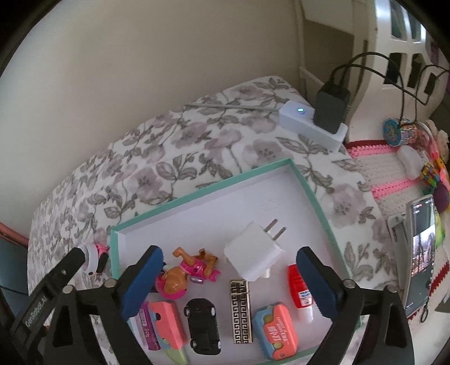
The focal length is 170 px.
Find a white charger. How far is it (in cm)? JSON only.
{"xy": [253, 258], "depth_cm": 14.1}
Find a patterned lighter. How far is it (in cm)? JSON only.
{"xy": [241, 307], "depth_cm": 16.0}
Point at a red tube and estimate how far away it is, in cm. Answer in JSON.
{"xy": [299, 291], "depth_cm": 15.1}
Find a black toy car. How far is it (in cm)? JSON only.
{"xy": [202, 326], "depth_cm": 15.1}
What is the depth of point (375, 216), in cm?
17.5
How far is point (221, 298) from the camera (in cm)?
18.3
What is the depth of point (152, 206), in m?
0.26
